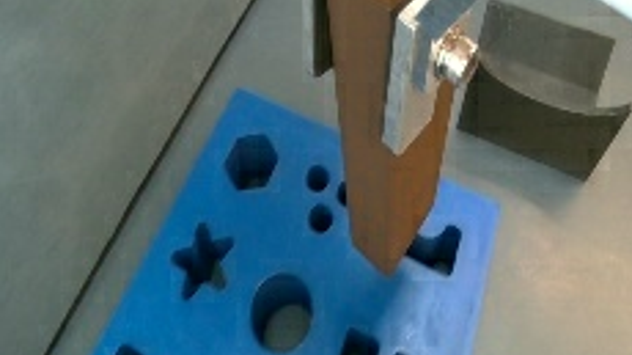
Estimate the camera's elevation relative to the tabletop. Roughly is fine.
Around 333 millimetres

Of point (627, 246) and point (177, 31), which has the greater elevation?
Point (177, 31)

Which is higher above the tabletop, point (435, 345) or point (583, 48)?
Point (435, 345)

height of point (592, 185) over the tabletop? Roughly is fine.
Around 0 millimetres

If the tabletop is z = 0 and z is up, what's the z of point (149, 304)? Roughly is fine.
Around 49 millimetres

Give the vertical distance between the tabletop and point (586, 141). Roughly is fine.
Around 37 millimetres

